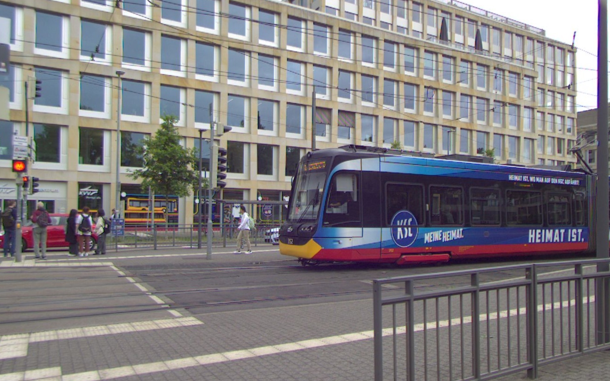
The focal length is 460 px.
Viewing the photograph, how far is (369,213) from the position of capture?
42.8 ft

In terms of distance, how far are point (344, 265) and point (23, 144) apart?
10477 millimetres

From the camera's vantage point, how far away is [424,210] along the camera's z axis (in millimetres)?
14122

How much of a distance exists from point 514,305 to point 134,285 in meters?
7.12

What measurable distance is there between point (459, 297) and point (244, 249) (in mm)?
10148

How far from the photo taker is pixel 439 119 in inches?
1960

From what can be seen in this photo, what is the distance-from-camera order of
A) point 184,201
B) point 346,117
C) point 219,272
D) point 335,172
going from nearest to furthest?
point 219,272 < point 335,172 < point 184,201 < point 346,117

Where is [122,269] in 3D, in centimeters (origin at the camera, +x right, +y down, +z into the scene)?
(-477, 199, 1190)

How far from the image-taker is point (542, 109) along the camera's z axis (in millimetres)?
77162

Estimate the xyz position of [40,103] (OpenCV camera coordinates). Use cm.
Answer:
(-1796, -566, 3115)

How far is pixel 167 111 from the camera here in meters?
28.9

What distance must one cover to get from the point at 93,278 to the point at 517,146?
5591cm

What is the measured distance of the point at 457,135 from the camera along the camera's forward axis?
51097 mm

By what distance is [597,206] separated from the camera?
4.93 metres

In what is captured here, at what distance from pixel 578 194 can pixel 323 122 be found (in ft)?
87.8

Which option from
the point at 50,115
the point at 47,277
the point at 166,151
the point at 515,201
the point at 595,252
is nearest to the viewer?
the point at 595,252

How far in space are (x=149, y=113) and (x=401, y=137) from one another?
24.9 m

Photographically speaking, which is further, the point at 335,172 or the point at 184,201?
the point at 184,201

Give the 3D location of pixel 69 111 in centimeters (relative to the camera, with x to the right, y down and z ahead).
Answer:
(-1628, -521, 3172)

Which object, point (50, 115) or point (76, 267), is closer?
point (76, 267)

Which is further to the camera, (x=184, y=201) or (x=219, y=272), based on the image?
(x=184, y=201)

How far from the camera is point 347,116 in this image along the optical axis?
144ft

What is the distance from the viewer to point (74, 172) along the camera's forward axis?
31.7 meters
